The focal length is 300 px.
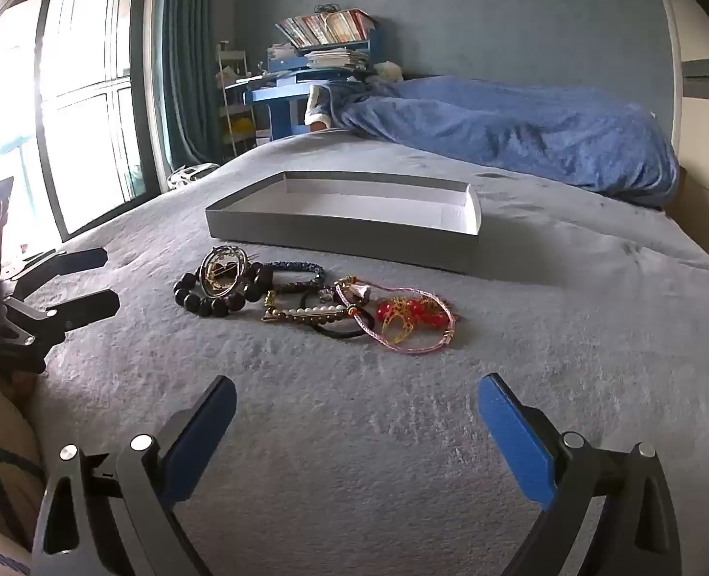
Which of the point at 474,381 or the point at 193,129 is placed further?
the point at 193,129

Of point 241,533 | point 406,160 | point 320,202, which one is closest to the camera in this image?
point 241,533

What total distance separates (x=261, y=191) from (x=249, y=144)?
6.744ft

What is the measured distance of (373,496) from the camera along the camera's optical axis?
4.07 inches

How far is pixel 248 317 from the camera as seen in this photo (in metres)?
0.207

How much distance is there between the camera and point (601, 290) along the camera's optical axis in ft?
0.747

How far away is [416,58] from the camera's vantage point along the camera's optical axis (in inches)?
55.30

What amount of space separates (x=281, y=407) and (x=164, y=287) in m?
0.186

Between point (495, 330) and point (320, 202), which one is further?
point (320, 202)

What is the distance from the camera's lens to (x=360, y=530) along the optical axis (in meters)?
0.090

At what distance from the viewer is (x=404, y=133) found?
3.134 feet

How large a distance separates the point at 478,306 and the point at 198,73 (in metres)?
2.308

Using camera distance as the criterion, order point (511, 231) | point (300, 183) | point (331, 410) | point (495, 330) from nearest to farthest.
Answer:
point (331, 410)
point (495, 330)
point (511, 231)
point (300, 183)

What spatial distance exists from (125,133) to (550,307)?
2389 millimetres

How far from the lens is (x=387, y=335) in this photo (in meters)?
0.191

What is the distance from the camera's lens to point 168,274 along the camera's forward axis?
265mm

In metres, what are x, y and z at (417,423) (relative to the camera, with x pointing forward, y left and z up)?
(0.136, -0.031, -0.066)

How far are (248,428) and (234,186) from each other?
19.93 inches

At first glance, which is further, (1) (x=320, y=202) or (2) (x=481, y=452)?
(1) (x=320, y=202)

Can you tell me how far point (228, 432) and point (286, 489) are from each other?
43 millimetres

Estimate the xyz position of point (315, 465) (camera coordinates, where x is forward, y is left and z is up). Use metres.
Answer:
(0.116, 0.017, -0.079)

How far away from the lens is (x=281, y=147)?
763mm

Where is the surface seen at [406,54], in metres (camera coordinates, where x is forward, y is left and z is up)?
(1.411, -0.313, 1.428)
